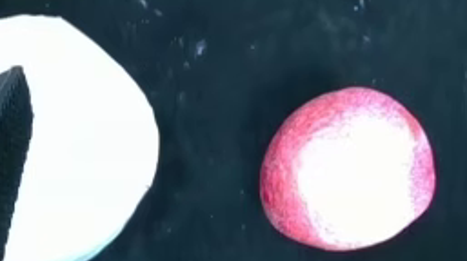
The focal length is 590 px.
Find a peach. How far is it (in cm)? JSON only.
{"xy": [349, 167], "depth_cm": 22.5}
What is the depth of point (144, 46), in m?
0.28
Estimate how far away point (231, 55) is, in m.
0.29
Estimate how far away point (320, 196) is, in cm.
22.8
